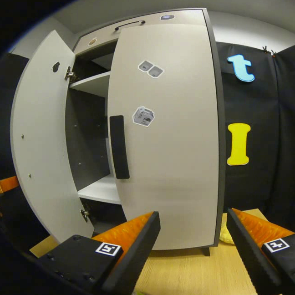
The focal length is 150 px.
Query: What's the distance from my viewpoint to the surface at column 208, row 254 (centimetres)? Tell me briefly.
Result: 41.0 cm from the camera.
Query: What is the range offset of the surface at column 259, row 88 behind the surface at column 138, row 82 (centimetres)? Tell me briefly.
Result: Roughly 49.5 cm.
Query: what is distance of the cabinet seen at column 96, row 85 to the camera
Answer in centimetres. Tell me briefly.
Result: 50.5 cm or so.
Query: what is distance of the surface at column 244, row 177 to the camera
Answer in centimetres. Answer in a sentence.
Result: I'd say 89.6 cm.
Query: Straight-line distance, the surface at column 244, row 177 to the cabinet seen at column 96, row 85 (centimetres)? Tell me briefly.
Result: approx 114.3 cm
